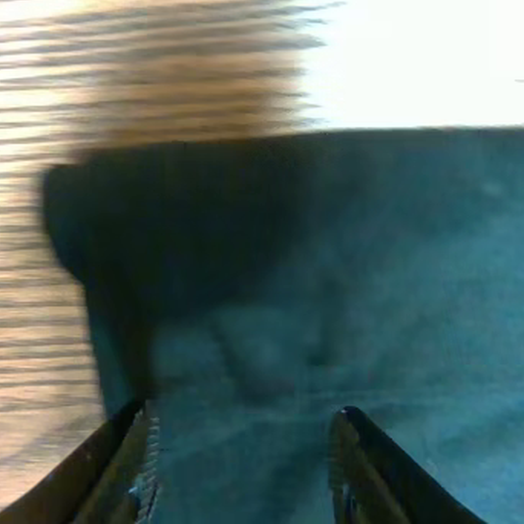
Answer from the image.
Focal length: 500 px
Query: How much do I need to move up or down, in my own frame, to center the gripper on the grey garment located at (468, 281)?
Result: 0.017 meters up
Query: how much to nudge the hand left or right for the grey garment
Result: 0.051 meters right
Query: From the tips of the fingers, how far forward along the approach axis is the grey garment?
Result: 0.027 meters
